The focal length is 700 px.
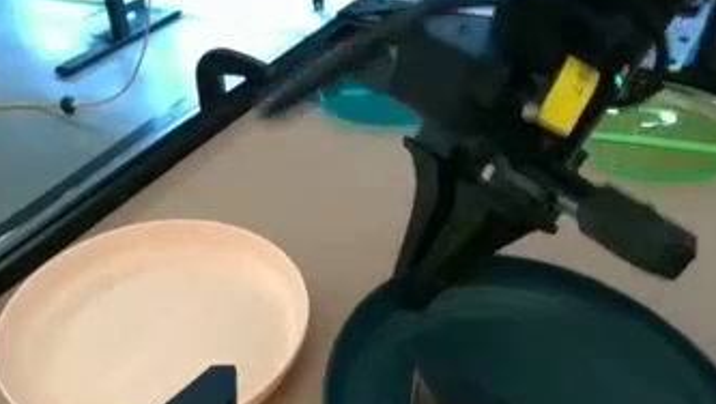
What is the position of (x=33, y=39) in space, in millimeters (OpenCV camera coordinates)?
(-1532, -771, 3183)

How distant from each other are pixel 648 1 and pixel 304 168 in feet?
1.043

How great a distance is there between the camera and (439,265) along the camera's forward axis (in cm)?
33.5

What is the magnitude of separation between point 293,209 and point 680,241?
298mm

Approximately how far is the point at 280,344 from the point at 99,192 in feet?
0.702

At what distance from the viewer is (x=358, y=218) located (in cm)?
50.4

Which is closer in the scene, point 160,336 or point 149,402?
point 149,402

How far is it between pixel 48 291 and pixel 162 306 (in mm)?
75

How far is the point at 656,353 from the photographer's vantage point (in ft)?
1.169

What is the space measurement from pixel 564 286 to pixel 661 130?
268 millimetres

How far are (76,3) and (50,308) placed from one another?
3538 millimetres

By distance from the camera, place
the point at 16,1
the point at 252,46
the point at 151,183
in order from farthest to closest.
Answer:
the point at 16,1, the point at 252,46, the point at 151,183

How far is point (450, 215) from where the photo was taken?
331mm

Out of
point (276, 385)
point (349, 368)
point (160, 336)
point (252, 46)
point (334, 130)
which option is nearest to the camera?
point (349, 368)

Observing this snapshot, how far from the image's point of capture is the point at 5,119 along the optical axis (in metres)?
2.548

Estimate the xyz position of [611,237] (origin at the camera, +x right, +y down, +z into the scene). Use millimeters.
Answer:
(92, 14, 273)

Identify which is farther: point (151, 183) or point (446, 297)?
point (151, 183)

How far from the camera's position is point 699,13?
70.4 centimetres

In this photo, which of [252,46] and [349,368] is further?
[252,46]

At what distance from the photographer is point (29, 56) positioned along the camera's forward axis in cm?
302.1

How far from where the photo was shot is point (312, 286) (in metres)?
0.441

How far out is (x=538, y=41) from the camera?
271mm

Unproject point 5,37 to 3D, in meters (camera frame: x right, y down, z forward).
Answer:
(-1.696, -0.797, 3.225)
